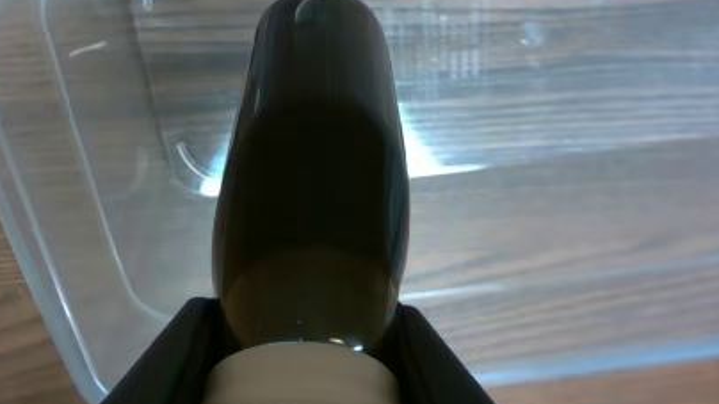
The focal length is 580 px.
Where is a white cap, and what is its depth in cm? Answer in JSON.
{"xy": [294, 392], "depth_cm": 6.5}
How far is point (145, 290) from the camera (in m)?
0.264
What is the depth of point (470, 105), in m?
0.233
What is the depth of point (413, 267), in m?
0.266
